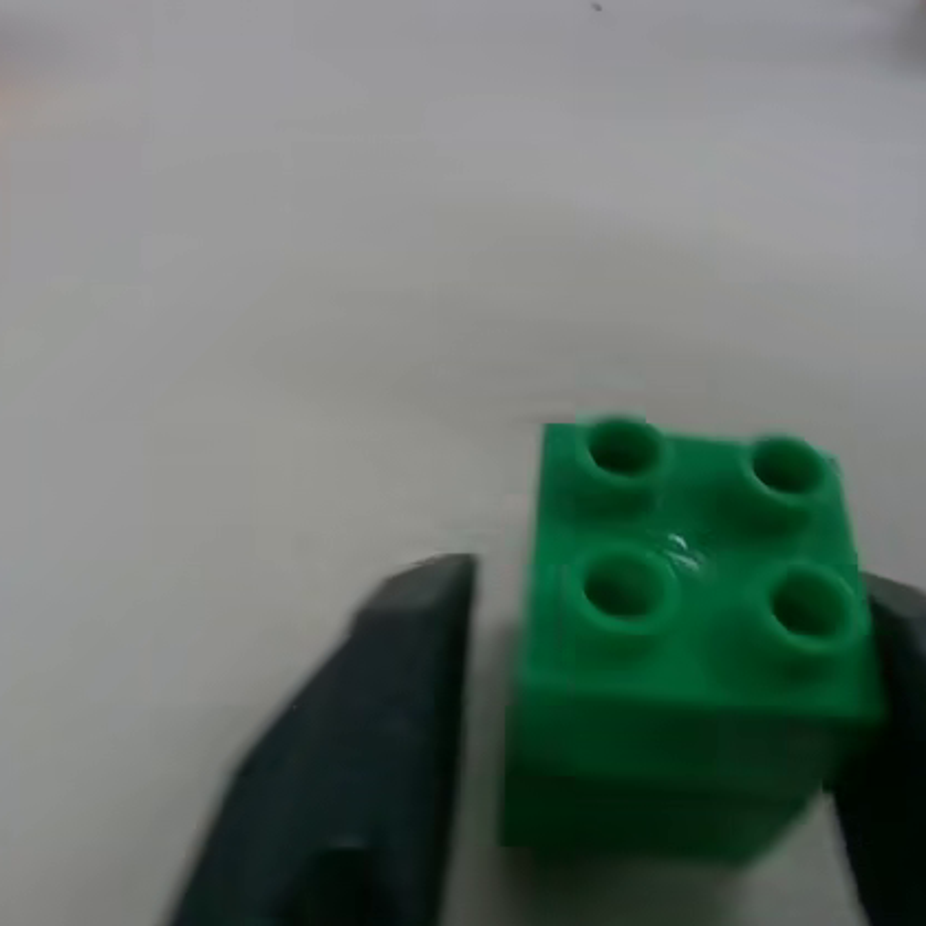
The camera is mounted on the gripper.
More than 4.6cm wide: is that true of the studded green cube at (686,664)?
No.
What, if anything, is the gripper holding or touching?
The gripper's right finger appears to be touching a green toy building block located between the two fingers.
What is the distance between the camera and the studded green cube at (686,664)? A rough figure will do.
8cm.
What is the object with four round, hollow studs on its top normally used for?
It is normally used as a toy for building structures by connecting it with other pieces.
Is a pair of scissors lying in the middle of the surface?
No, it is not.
